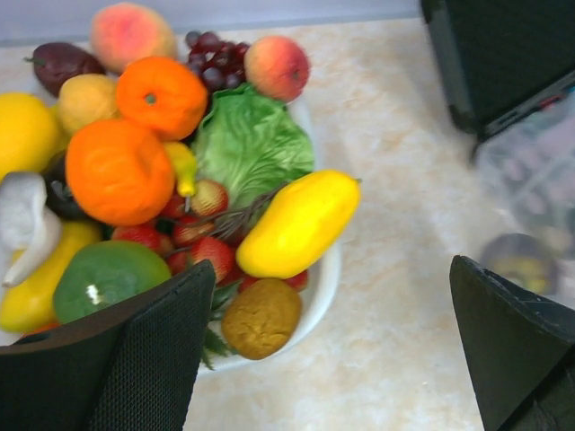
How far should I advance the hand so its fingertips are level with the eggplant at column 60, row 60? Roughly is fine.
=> 26 centimeters
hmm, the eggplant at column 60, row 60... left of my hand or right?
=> left
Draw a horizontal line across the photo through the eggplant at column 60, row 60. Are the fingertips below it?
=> yes
